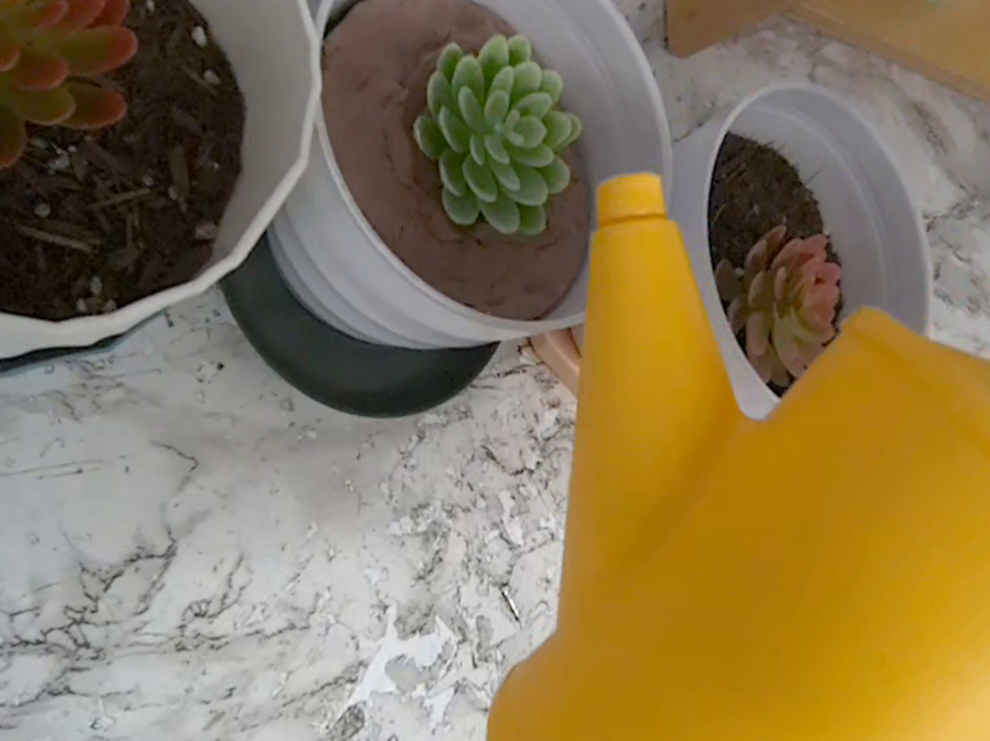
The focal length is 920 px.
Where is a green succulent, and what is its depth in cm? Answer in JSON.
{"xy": [497, 130], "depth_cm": 29.0}
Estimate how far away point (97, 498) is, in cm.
31.1
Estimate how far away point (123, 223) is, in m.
0.256
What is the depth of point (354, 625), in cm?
35.0
